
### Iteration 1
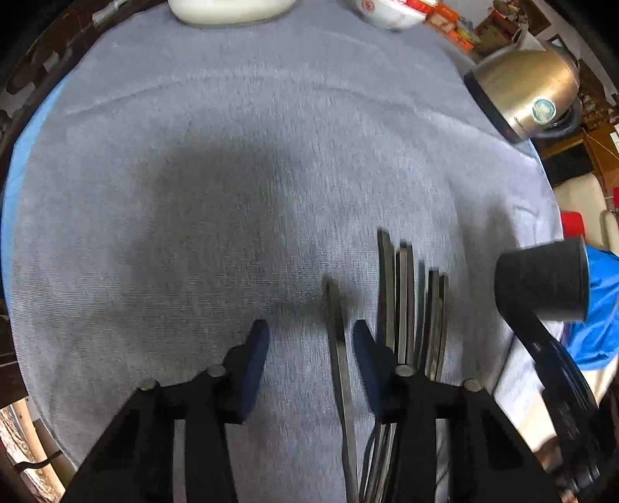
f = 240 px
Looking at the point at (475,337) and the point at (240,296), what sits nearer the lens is the point at (240,296).
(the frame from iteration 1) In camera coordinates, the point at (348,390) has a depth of 13 cm.

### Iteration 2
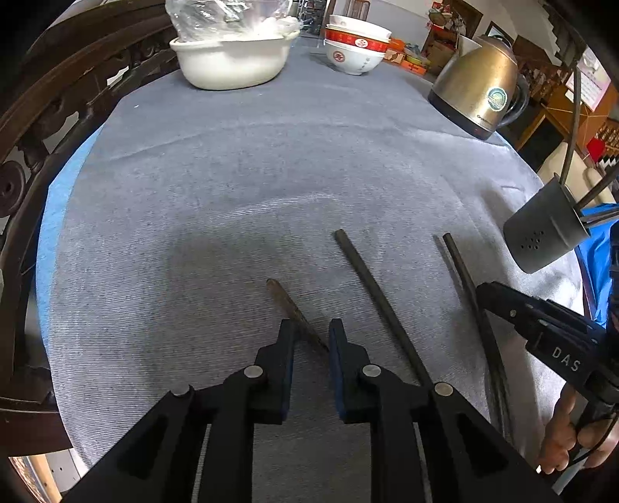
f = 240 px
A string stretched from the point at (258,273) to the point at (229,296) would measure 2 cm.
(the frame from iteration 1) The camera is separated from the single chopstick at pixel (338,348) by 13 cm.
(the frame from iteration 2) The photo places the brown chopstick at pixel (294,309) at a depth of 14 cm.
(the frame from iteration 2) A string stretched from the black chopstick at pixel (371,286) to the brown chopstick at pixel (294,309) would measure 5 cm.
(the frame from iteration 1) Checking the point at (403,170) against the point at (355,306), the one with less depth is the point at (355,306).
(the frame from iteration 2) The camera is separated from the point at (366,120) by 25 cm.
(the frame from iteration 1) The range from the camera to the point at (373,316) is 14 cm.
